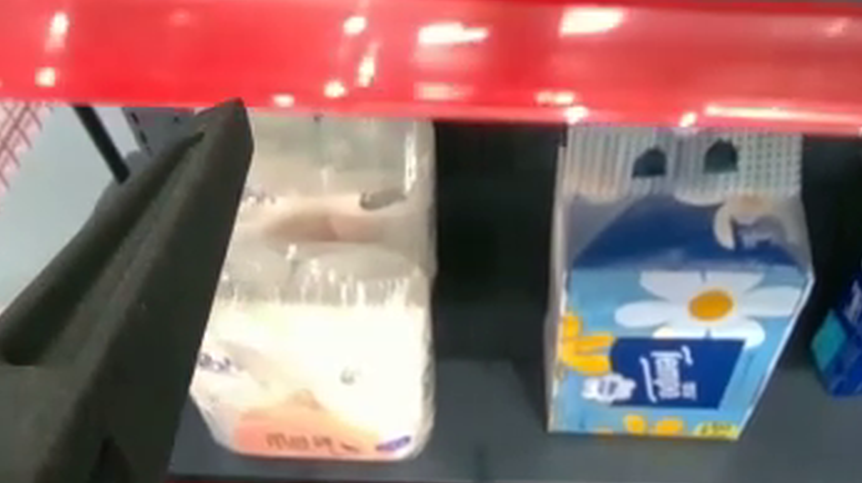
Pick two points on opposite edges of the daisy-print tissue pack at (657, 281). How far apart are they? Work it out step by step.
Actual size ≈ 13.9 cm
Edge pixels: (553, 277), (807, 289)
Apparent size = √((807 − 553)² + (289 − 277)²) = 254 px
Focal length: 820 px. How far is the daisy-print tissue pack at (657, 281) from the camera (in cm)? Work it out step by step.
Depth = focal length × actual size ÷ apparent size = 820 × 13.9 ÷ 254 = 44.9 cm
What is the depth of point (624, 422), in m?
0.567
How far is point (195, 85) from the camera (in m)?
0.239
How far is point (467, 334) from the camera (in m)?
0.636
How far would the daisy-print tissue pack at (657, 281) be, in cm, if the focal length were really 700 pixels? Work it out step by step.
Depth = focal length × actual size ÷ apparent size = 700 × 13.9 ÷ 254 = 38.3 cm
